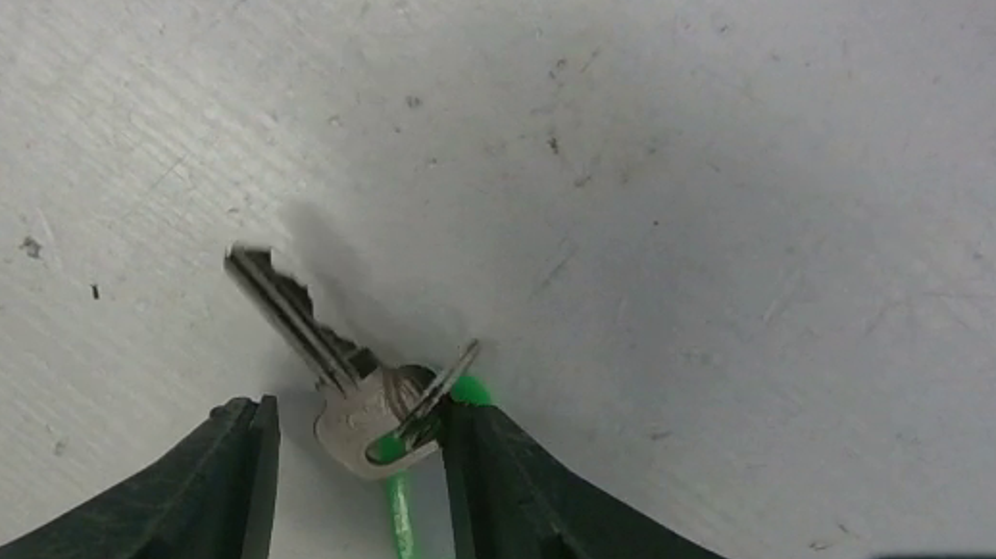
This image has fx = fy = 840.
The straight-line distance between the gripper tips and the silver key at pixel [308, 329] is 1.8 centimetres.
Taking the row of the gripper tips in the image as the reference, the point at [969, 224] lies above it.
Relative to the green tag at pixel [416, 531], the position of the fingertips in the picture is higher.
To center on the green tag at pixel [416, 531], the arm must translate right.
